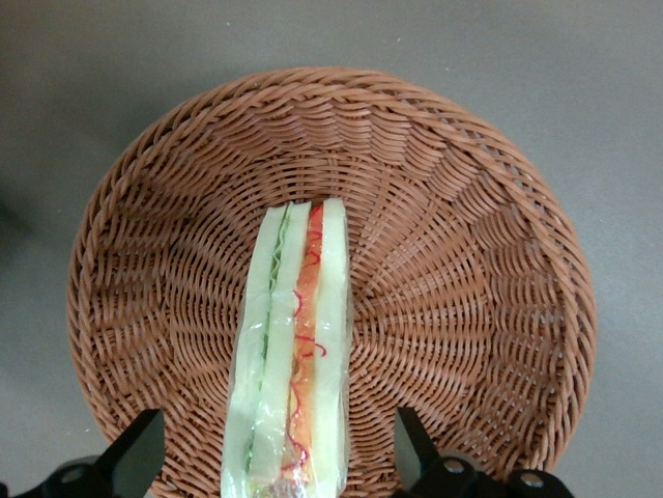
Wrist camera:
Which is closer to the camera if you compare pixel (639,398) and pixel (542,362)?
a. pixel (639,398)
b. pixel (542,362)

b. pixel (542,362)

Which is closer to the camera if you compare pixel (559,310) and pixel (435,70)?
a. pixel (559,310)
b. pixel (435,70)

a. pixel (559,310)

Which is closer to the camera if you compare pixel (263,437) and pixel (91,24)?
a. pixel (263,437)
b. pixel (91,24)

a. pixel (263,437)

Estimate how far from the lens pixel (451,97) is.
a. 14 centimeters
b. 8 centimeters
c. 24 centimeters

c. 24 centimeters

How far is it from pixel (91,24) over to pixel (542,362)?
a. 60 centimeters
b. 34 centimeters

b. 34 centimeters

